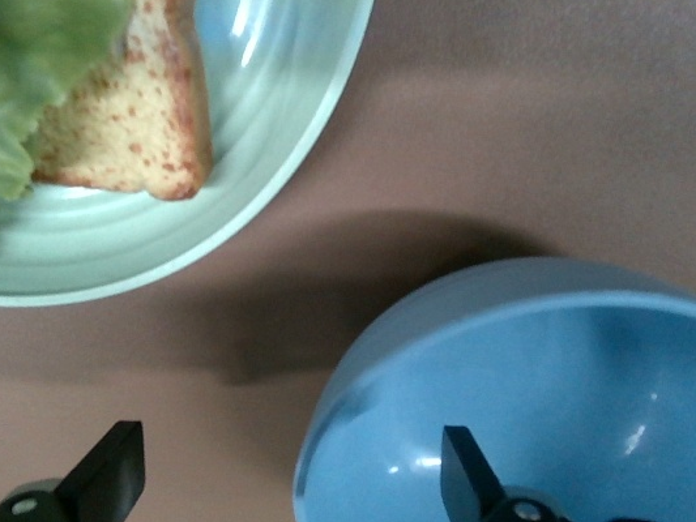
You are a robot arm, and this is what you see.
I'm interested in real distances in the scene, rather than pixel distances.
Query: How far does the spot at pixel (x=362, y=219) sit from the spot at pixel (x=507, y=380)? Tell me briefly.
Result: Somewhere around 8.2 cm.
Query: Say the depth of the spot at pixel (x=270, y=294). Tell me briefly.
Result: Around 17.0 cm.
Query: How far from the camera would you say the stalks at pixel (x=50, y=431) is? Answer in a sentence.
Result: I can't spot any stalks.
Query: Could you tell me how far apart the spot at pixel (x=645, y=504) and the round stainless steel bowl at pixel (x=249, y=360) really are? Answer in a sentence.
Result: I can't find the round stainless steel bowl in this picture.
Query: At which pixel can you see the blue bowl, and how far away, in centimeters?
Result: (x=583, y=388), 18.1 cm
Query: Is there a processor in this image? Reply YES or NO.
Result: NO
